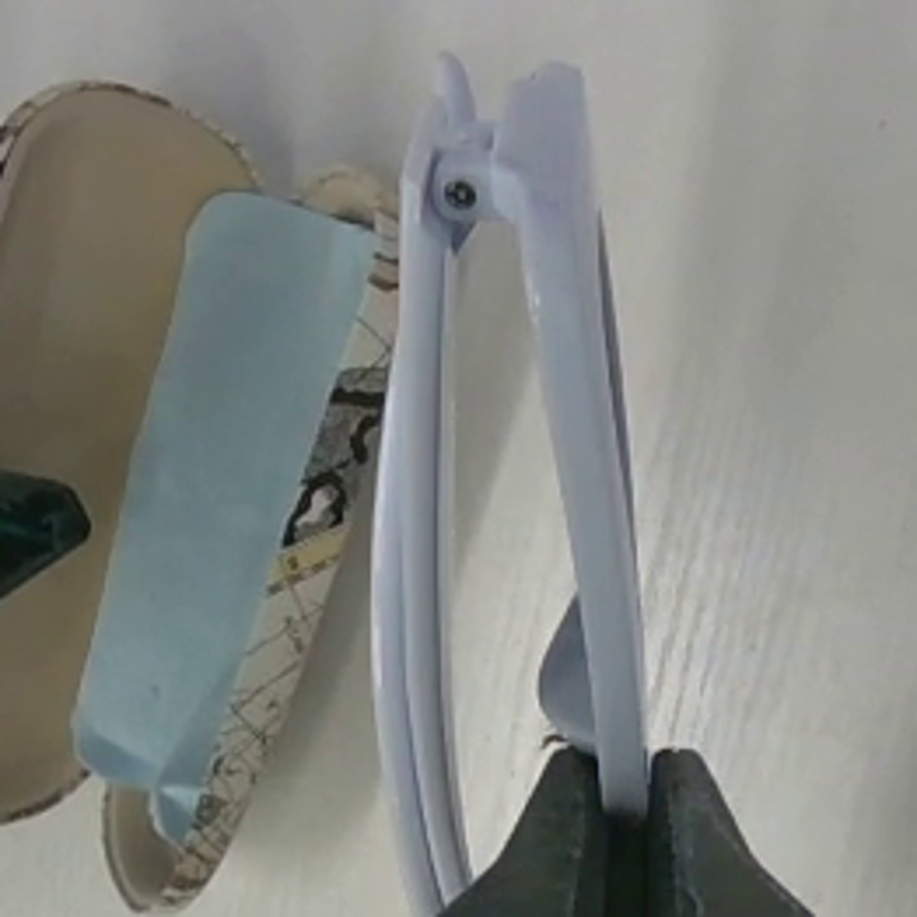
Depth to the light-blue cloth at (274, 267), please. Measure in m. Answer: 0.279
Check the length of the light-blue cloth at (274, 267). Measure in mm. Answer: 126
